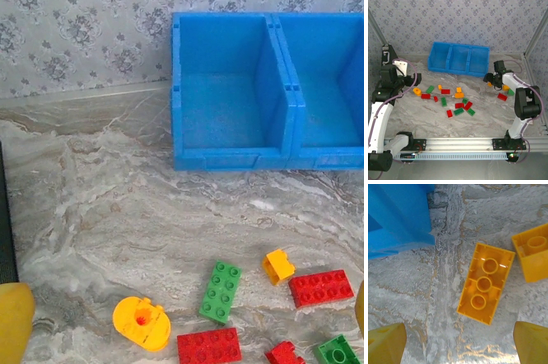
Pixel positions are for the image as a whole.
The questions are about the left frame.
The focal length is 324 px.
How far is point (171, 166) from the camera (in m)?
0.479
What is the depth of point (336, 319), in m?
0.367
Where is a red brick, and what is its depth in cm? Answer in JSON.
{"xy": [208, 347], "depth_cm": 33.3}
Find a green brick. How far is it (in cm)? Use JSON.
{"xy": [221, 290], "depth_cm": 36.5}
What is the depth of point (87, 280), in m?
0.388
